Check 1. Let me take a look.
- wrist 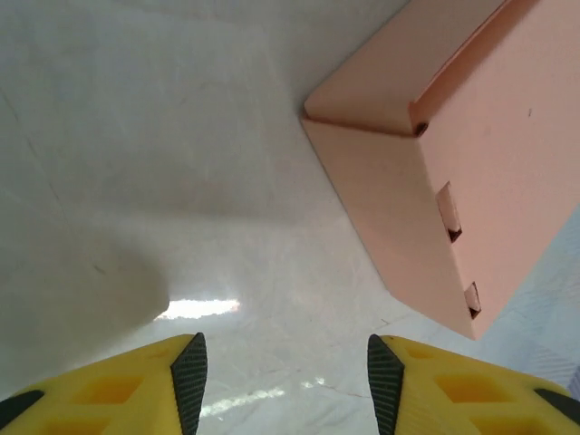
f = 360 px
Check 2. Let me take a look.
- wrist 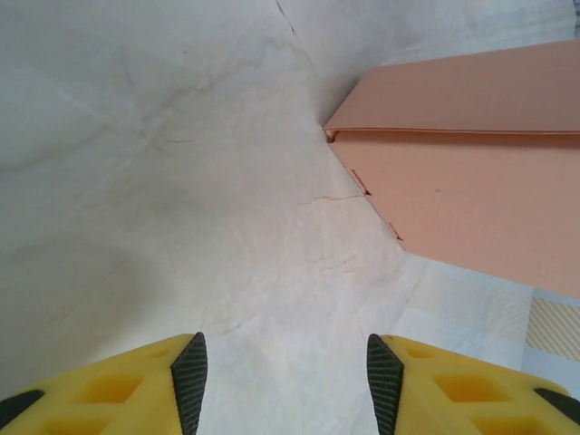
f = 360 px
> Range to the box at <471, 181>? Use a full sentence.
The box at <471, 181> has a depth from the camera of 11.8 cm.
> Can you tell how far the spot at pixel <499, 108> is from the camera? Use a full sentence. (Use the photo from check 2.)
From the lens, the spot at pixel <499, 108> is about 10.3 cm away.
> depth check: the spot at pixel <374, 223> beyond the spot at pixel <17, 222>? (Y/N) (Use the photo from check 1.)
Y
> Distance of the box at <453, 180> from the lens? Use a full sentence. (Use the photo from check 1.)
Judging by eye, the box at <453, 180> is 8.6 cm from the camera.
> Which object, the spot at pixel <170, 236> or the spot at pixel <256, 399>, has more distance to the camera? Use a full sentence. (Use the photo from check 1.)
Ranking the spot at pixel <170, 236> and the spot at pixel <256, 399> by depth, the farther comes out as the spot at pixel <256, 399>.
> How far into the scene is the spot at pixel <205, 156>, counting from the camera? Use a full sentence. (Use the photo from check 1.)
The estimated depth of the spot at pixel <205, 156> from the camera is 9.2 cm.
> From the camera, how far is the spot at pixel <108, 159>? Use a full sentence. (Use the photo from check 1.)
The spot at pixel <108, 159> is at a depth of 7.9 cm.
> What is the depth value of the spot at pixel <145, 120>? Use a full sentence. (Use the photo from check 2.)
Looking through the camera, the spot at pixel <145, 120> is about 9.5 cm away.
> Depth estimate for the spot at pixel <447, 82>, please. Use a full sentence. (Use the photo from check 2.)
The spot at pixel <447, 82> appears at a camera distance of 12.3 cm.
